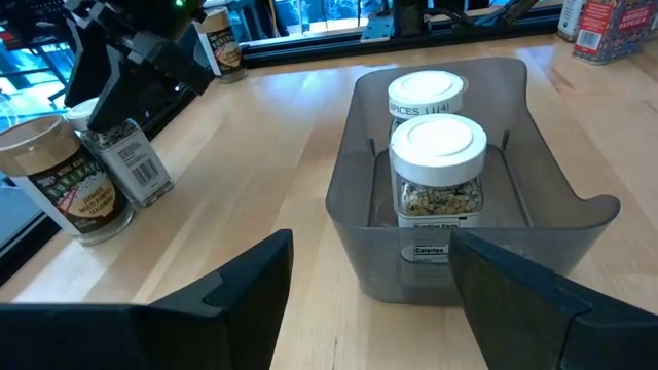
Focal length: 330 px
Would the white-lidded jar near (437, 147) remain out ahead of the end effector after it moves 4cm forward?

Yep.

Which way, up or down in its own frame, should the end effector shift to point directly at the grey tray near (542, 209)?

down

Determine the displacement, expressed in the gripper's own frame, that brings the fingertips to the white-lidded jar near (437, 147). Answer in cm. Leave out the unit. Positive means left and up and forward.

[-3.9, 2.1, 5.5]

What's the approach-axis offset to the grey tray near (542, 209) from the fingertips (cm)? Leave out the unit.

12.2

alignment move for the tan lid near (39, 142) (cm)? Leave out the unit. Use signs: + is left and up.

[23.9, 0.2]

